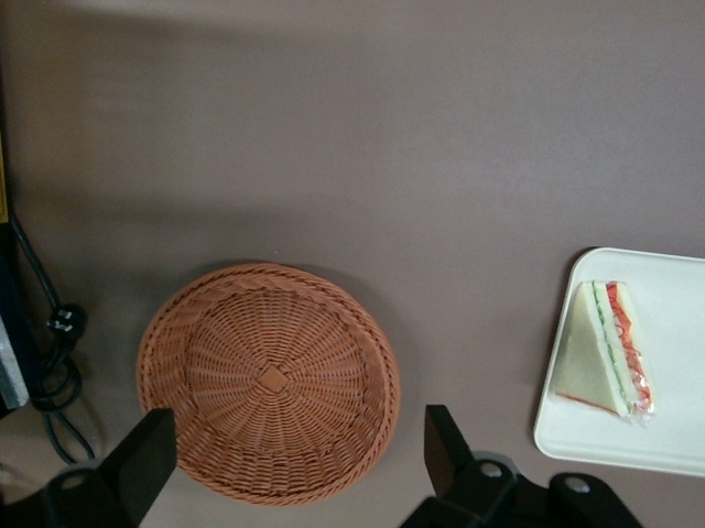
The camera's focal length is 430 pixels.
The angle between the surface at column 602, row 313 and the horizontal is 49°.
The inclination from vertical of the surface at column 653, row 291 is 89°.
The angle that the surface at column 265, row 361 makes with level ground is 3°.
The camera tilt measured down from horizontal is 78°.
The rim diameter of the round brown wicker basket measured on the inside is 11 in.
